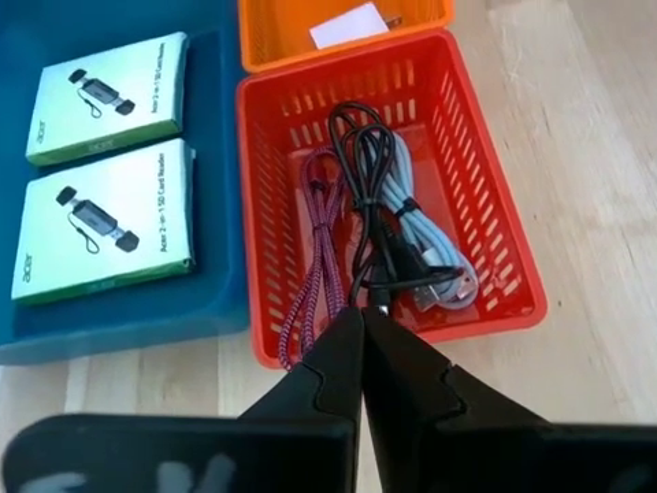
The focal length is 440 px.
camera to the red basket seen at [481, 206] distance pls
a) 22 millimeters
b) 47 millimeters
c) 204 millimeters
d) 97 millimeters
c
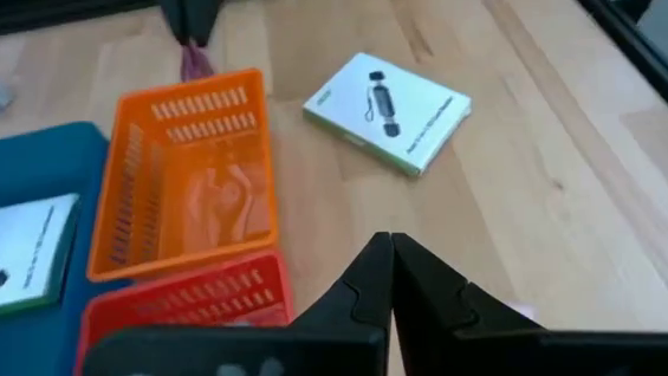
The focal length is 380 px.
camera to the table seen at [384, 110] distance pls
a) 163 millimeters
b) 314 millimeters
b
